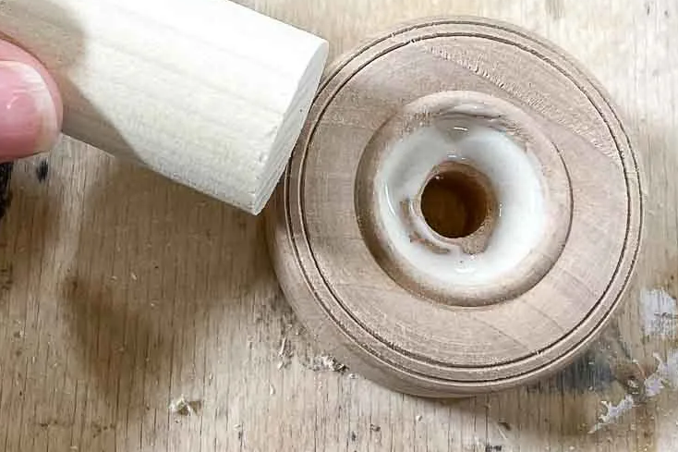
The depth at point x=396, y=172 is 21.0 centimetres.
In the real scene, the drilled hole at x=455, y=203 and the wooden wheel at x=456, y=211 are separated by 0.1 centimetres, point to point.
The distance between the lens and the drilled hole at x=455, y=203 is 21.8 centimetres.
As the crow flies, point x=345, y=187 to the small wooden peg at x=137, y=54 is 3.4 centimetres.
Between the wooden wheel and the small wooden peg at x=137, y=54, the lens is nearest to the small wooden peg.
The camera is separated from point x=345, y=187 by 20.4 centimetres.
The camera sees point x=0, y=229 at a depth of 21.8 centimetres.
In this image, the depth of point x=611, y=239 is roughly 20.2 centimetres.
